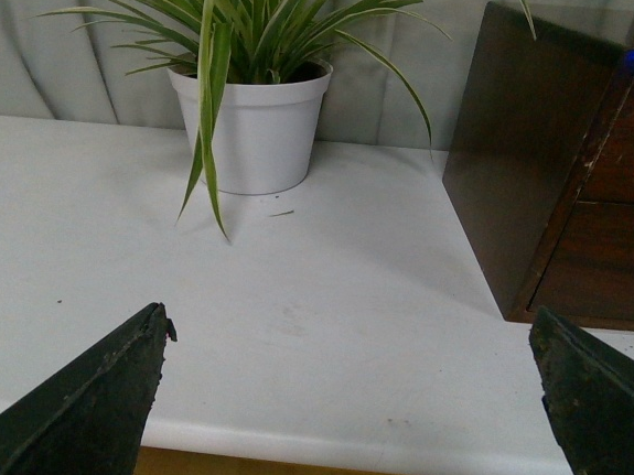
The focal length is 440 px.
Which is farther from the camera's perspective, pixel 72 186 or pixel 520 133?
pixel 72 186

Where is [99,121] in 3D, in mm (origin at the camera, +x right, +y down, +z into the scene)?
(-340, -181, 675)

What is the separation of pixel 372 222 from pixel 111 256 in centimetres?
26.5

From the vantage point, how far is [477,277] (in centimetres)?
40.9

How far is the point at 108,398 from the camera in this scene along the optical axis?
0.073 metres

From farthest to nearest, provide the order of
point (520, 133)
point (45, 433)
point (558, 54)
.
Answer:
point (520, 133) → point (558, 54) → point (45, 433)

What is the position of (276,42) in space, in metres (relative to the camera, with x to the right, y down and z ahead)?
(-0.042, -0.200, 0.448)

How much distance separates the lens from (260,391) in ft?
0.948

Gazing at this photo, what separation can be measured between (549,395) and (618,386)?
20 millimetres

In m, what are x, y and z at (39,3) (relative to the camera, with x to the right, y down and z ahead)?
(-0.368, -0.310, 0.568)

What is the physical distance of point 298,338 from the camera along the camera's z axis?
33.0 cm

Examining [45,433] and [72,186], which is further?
[72,186]

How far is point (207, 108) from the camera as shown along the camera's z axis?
0.362m

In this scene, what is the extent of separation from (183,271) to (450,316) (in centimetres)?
23.2

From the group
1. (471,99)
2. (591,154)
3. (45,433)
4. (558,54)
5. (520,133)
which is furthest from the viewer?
(471,99)

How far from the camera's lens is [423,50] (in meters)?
0.565

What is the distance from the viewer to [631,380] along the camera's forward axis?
75 millimetres

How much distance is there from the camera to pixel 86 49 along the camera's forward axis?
23.70 inches

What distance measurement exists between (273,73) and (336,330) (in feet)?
0.882

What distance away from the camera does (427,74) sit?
0.584 m

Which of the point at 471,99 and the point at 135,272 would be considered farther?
the point at 471,99

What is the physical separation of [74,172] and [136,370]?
542mm

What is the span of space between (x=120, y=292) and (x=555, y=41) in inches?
15.17
